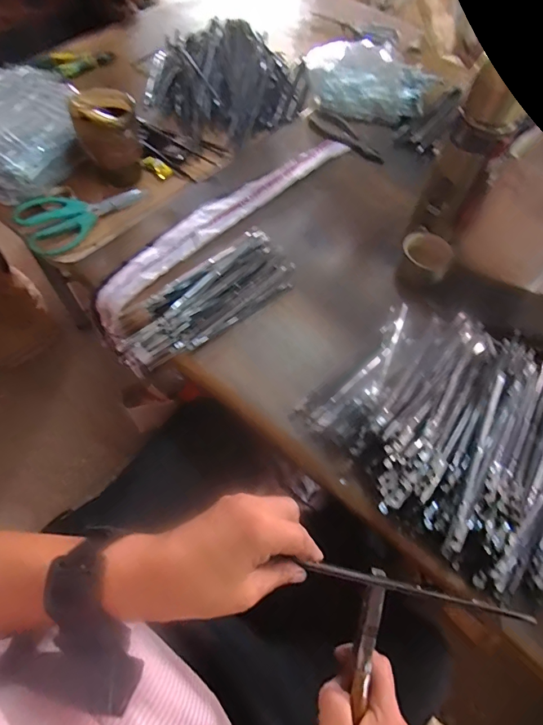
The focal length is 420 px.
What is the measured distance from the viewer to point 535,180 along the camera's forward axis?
454mm

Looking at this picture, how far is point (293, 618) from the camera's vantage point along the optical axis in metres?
0.567

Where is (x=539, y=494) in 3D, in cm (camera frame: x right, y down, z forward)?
(25.9, 12.7, 40.4)

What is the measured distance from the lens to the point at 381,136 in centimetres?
72.9

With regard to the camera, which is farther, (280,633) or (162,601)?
(280,633)

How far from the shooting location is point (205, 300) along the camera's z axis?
517 millimetres

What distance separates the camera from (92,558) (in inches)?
10.46

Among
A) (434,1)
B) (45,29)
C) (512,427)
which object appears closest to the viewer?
(512,427)

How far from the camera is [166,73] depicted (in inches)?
29.75

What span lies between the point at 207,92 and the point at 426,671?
0.921m

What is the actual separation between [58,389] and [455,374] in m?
1.043

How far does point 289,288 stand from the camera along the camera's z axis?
553mm

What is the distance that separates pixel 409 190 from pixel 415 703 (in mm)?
684

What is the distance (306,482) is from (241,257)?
56.6 cm

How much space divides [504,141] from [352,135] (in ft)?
1.094

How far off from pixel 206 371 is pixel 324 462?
0.564ft

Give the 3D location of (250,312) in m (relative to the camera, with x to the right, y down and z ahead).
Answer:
(-0.027, -0.065, 0.534)

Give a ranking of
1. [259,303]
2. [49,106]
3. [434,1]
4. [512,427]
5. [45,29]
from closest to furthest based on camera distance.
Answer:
[512,427] < [259,303] < [49,106] < [45,29] < [434,1]

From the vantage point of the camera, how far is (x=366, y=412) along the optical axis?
1.419 feet

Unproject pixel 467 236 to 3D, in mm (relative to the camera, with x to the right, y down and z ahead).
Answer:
(252, -161, 535)

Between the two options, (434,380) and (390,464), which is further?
(434,380)

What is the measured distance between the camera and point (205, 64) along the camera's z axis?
746 millimetres

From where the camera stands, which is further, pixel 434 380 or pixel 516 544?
pixel 434 380
